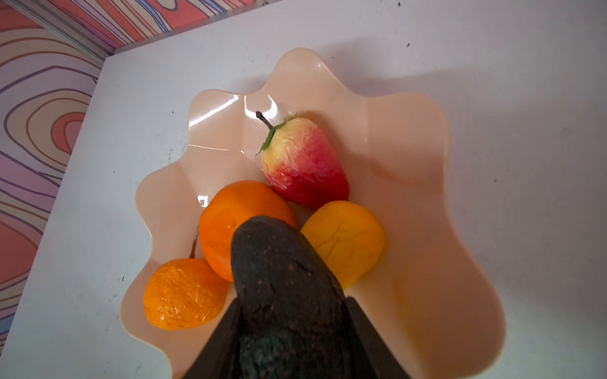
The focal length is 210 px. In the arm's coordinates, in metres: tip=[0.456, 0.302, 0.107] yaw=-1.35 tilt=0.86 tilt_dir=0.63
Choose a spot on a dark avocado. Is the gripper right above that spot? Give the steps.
Dark avocado: at (282, 288)
Spot straight below the gripper: (290, 309)
Offset right in the image ≈ 0.003 m
Offset up in the image ≈ 0.010 m
Image right, in the arm's axes = (cos(yaw), sin(yaw)) = (cos(-1.35), sin(-1.35)) = (0.219, -0.976)
Image up, in the arm's axes = (-sin(yaw), cos(yaw)) = (0.976, 0.219)
Move = offset right × image right + offset up × image up = 0.003 × (0.219, -0.976) + 0.010 × (0.976, 0.219) = (0.010, -0.001) m
Target = tip + move = (0.456, 0.302) + (0.010, -0.001) = (0.466, 0.301) m
Length of the move = √(0.010² + (-0.001)²) = 0.010 m
Lined up (within 0.02 m)? 0.010 < 0.02, so yes
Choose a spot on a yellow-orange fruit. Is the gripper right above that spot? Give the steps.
Yellow-orange fruit: at (348, 239)
Spot straight below the gripper: (290, 309)
Offset right in the image ≈ 0.022 m
Offset up in the image ≈ 0.030 m
Image right, in the arm's axes = (cos(yaw), sin(yaw)) = (cos(-1.35), sin(-1.35)) = (0.219, -0.976)
Image up, in the arm's axes = (-sin(yaw), cos(yaw)) = (0.976, 0.219)
Move = offset right × image right + offset up × image up = 0.022 × (0.219, -0.976) + 0.030 × (0.976, 0.219) = (0.034, -0.015) m
Target = tip + move = (0.456, 0.302) + (0.034, -0.015) = (0.490, 0.287) m
Length of the move = √(0.034² + (-0.015)²) = 0.037 m
Lined up (within 0.02 m)? 0.037 ≥ 0.02, so no
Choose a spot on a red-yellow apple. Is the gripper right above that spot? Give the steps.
Red-yellow apple: at (305, 164)
Spot straight below the gripper: (290, 309)
Offset right in the image ≈ -0.004 m
Offset up in the image ≈ 0.078 m
Image right, in the arm's axes = (cos(yaw), sin(yaw)) = (cos(-1.35), sin(-1.35)) = (0.219, -0.976)
Image up, in the arm's axes = (-sin(yaw), cos(yaw)) = (0.976, 0.219)
Move = offset right × image right + offset up × image up = -0.004 × (0.219, -0.976) + 0.078 × (0.976, 0.219) = (0.075, 0.021) m
Target = tip + move = (0.456, 0.302) + (0.075, 0.021) = (0.531, 0.323) m
Length of the move = √(0.075² + 0.021²) = 0.078 m
Lined up (within 0.02 m)? 0.078 ≥ 0.02, so no
